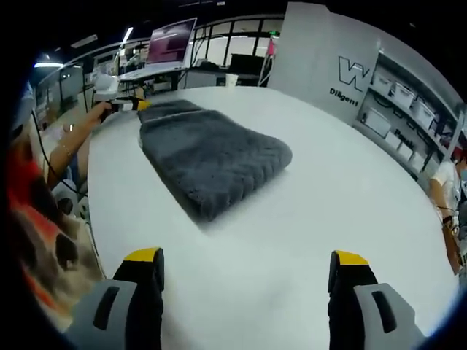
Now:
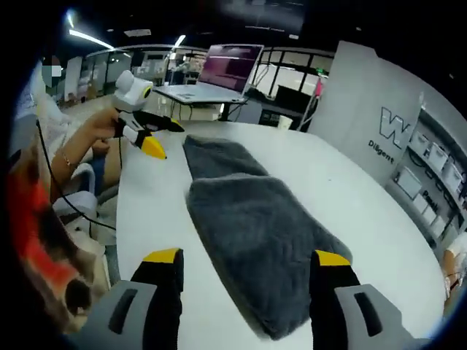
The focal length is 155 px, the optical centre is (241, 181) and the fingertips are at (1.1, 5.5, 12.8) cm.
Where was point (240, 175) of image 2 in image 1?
[182, 114]
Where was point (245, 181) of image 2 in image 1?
[184, 115]
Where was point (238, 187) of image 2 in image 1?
[180, 121]
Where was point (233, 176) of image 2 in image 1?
[174, 114]
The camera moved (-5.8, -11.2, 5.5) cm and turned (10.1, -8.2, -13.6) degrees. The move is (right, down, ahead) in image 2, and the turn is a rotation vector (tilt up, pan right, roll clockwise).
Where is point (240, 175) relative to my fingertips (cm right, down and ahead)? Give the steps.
Match in image 1: (182, 114)
Lens distortion: too large to triangulate
Estimated depth ≈ 32.1 cm
Right of the camera = (x - centre x) · depth / focal length = (240 - 241) · 32.1 / 155 = -0.2 cm
Down from the camera = (y - centre y) · depth / focal length = (175 - 181) · 32.1 / 155 = -1.2 cm
From the fingertips = (right, down, depth) - fingertips = (-0.2, -1.2, 32.1) - (1.1, 5.5, 12.8) = (-1.3, -6.7, 19.3) cm
Is that point where the fingertips would close? no
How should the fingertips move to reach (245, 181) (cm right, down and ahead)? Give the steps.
Match in image 1: (184, 115)
Lens distortion: too large to triangulate
Estimated depth ≈ 29.1 cm
Right of the camera = (x - centre x) · depth / focal length = (245 - 241) · 29.1 / 155 = 0.8 cm
Down from the camera = (y - centre y) · depth / focal length = (181 - 181) · 29.1 / 155 = 0.0 cm
From the fingertips = (right, down, depth) - fingertips = (0.8, 0.0, 29.1) - (1.1, 5.5, 12.8) = (-0.3, -5.5, 16.3) cm
Is that point where the fingertips would close? no
